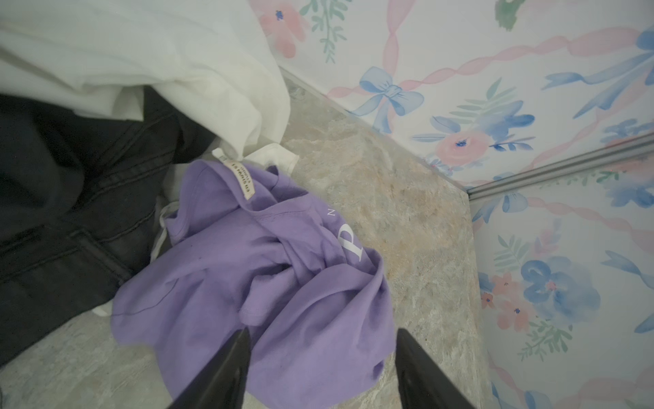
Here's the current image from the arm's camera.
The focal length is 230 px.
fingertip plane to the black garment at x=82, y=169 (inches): 4.3
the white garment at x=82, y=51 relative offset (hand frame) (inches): left by 6.3; up by 4.3; forward by 4.9
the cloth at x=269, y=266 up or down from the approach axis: down
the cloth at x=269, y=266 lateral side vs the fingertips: left
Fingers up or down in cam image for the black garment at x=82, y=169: up
